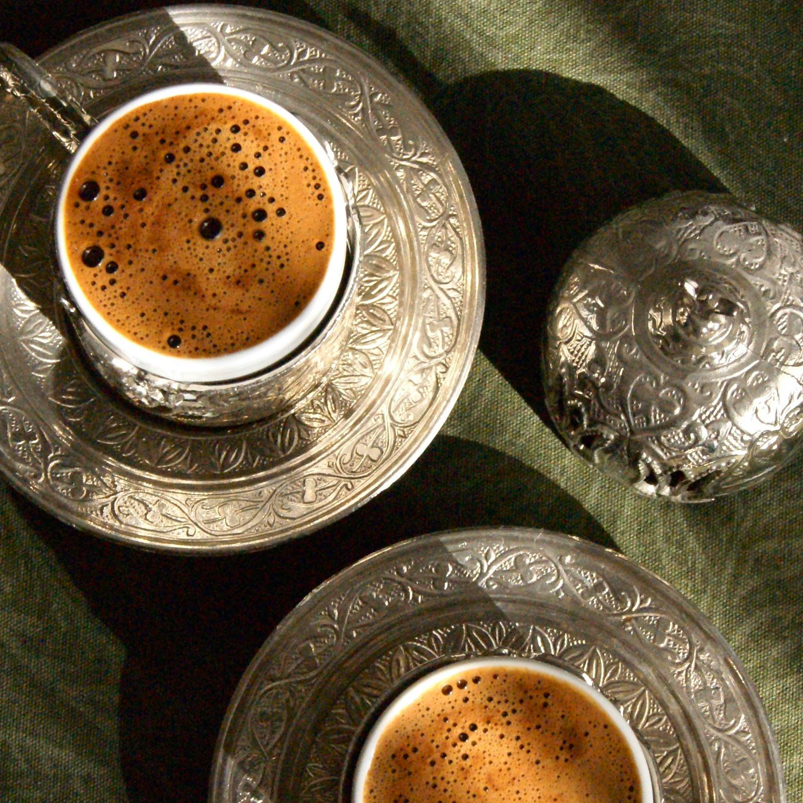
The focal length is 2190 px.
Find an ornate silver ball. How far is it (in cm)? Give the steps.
Pixel: (690, 346)
Edge pixels: (626, 479), (755, 213)
Size in the image = √((755 − 626)² + (479 − 213)²) = 296 px
Real size ≈ 5.7 cm
Distance from the camera = focal length × real size ÷ size in the image = 2190 × 5.7 ÷ 296 = 42.2 cm
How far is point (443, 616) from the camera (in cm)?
42.8
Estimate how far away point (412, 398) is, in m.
0.43
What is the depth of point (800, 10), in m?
0.47
